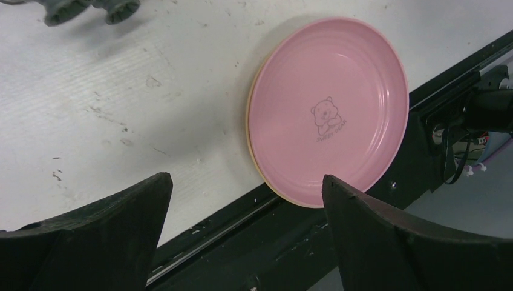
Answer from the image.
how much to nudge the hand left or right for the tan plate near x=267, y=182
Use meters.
For the tan plate near x=267, y=182: 0.017 meters right.

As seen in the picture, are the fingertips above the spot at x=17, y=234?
Yes.

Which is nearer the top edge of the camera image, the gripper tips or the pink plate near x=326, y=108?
The pink plate near x=326, y=108 is nearer the top of the camera image than the gripper tips.

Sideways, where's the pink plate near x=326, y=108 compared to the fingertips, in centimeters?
Maybe 8.6 centimeters right.

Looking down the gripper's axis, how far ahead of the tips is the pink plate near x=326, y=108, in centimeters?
I'd say 14.5 centimeters.

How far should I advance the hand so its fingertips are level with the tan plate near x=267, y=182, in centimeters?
I'd say 6.2 centimeters.

